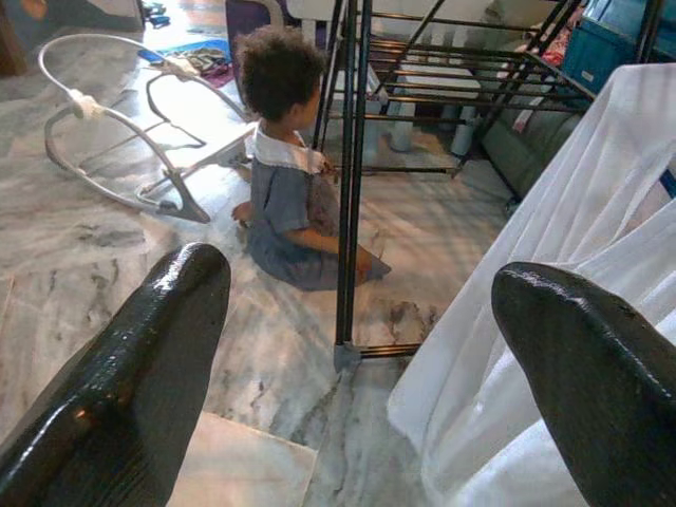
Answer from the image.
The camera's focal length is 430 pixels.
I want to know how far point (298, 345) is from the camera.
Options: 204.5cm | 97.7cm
97.7cm
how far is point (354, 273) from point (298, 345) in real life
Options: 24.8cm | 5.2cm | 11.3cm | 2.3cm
24.8cm
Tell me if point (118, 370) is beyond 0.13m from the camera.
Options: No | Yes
No
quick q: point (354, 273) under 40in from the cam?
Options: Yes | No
Yes
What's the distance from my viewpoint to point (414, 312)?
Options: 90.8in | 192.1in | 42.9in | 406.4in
42.9in
